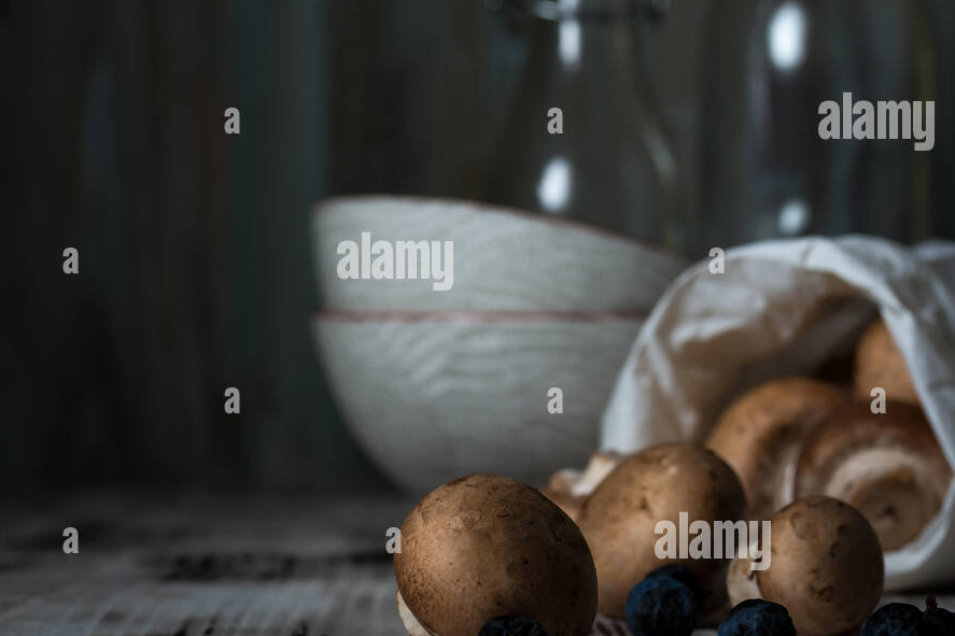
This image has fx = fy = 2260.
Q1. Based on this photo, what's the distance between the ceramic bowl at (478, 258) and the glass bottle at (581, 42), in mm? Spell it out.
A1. one hundred thirty-four millimetres

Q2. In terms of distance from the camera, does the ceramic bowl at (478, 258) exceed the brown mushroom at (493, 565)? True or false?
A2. true

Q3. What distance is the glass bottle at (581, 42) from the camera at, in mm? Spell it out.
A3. eight hundred forty-one millimetres

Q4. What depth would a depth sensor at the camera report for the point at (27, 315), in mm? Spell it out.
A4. nine hundred millimetres

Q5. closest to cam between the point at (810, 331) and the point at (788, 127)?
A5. the point at (810, 331)

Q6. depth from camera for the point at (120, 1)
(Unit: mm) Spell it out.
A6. nine hundred five millimetres

